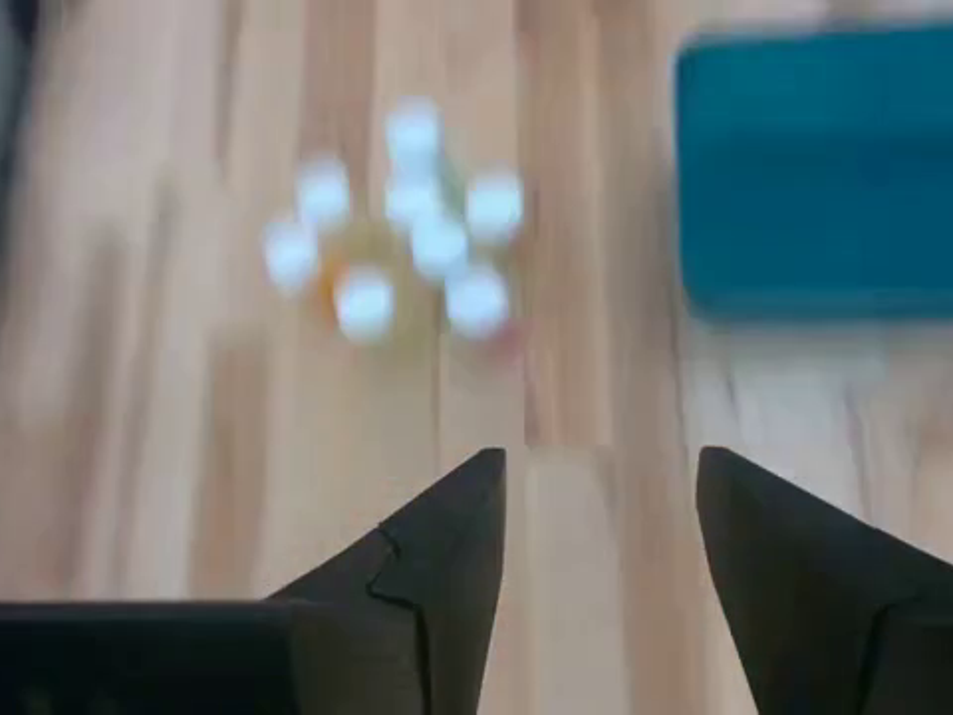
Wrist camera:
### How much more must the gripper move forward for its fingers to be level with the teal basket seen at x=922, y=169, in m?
0.248 m.

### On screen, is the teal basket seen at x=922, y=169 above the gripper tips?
Yes.

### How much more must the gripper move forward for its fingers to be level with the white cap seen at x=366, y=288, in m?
0.182 m.

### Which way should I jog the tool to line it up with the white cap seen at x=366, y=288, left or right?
Left.

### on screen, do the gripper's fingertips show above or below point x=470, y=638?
Above.

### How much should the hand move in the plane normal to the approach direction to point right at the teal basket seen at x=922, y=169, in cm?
18.3 cm right, then 3.2 cm up.

